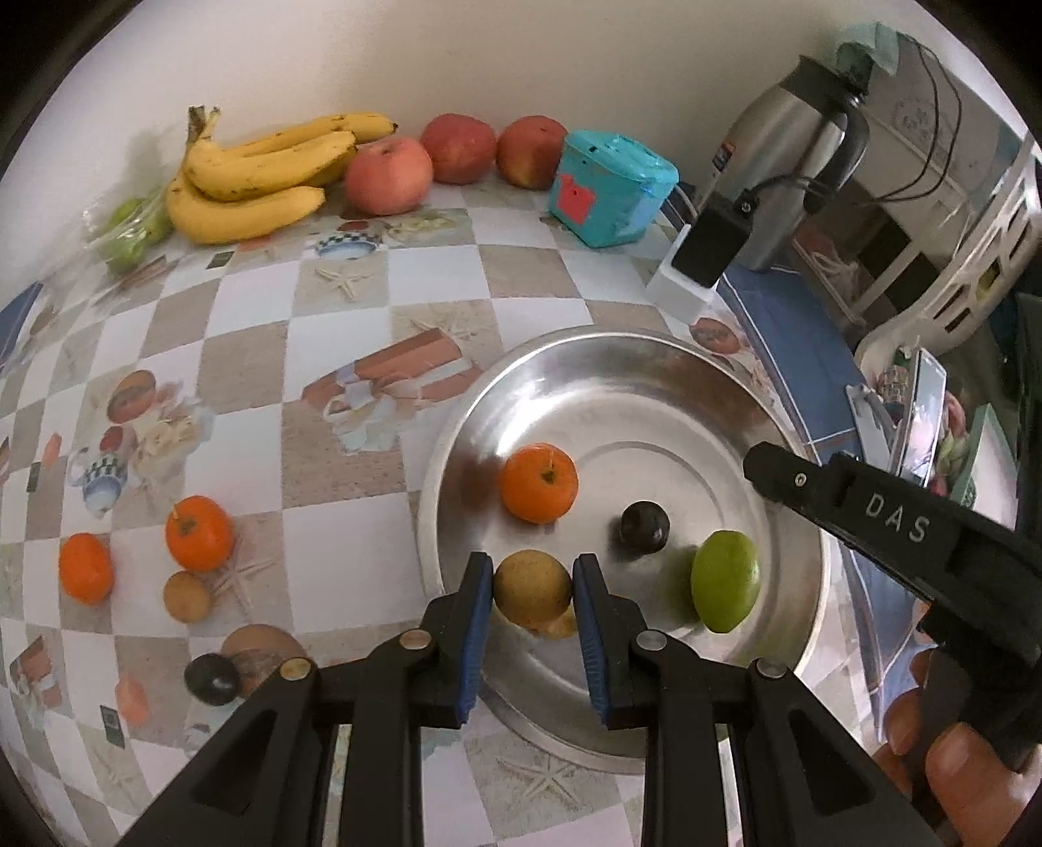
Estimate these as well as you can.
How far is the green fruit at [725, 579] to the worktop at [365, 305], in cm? Around 25.6 cm.
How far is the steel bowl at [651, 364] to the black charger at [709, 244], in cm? Around 10.9 cm.
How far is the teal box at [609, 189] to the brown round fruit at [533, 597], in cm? Around 28.2 cm.
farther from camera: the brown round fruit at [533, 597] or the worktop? The worktop is deeper.
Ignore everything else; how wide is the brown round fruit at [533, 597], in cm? Best guess: 2.4 cm.
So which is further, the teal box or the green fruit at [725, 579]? It's the teal box.
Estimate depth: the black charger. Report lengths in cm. That's 23.3 cm.
